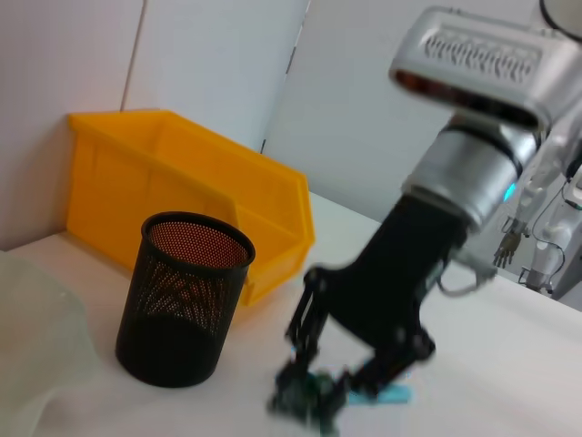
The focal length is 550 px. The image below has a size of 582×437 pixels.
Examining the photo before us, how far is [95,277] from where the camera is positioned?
49.4 cm

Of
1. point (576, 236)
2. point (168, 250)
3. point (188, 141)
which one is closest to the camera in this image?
point (168, 250)

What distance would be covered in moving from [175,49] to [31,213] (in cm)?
22.7

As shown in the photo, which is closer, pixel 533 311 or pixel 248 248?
pixel 248 248

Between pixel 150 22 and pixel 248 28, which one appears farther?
pixel 248 28

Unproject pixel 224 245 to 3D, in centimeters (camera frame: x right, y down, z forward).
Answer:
(-4.7, 1.9, 43.2)

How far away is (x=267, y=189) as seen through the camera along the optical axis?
1.859 feet

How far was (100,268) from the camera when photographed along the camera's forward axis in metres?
0.51

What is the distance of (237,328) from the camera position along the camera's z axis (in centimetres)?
49.2

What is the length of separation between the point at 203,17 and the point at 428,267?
0.42m

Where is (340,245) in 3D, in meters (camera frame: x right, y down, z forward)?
(0.074, 0.032, 0.735)

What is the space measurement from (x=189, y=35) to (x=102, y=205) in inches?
8.67

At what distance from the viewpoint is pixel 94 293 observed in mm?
473

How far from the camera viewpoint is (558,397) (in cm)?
56.1

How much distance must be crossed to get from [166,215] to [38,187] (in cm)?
16.3

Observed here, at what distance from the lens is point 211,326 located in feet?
1.28

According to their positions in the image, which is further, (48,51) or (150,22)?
(150,22)

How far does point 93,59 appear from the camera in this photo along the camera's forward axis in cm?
49.4

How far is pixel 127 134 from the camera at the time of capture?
56.3 centimetres

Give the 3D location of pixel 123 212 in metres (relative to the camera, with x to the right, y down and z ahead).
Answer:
(-0.145, -0.008, 0.500)

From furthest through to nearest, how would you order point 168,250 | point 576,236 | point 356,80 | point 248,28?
point 576,236 → point 356,80 → point 248,28 → point 168,250

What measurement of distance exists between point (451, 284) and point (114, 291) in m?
0.44

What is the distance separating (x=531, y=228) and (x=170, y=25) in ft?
6.21
